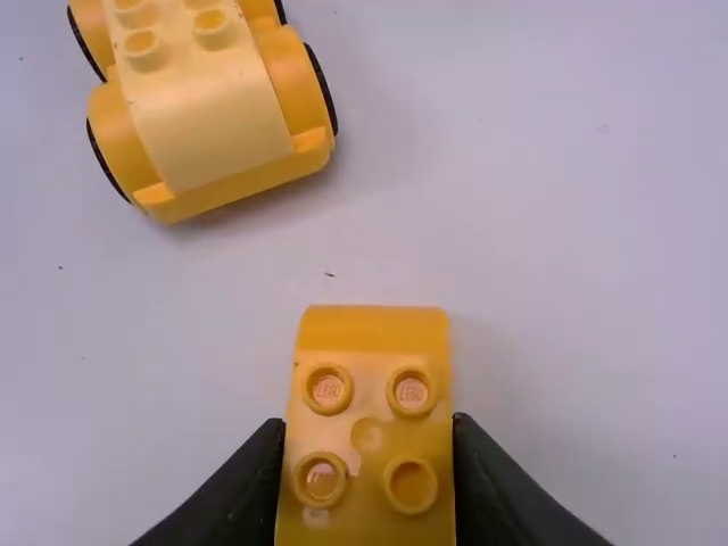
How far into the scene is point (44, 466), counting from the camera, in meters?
Roughly 0.103 metres from the viewpoint.
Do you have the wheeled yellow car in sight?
yes
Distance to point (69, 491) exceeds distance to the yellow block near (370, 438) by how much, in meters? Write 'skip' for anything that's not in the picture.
I'd say 0.021 metres.
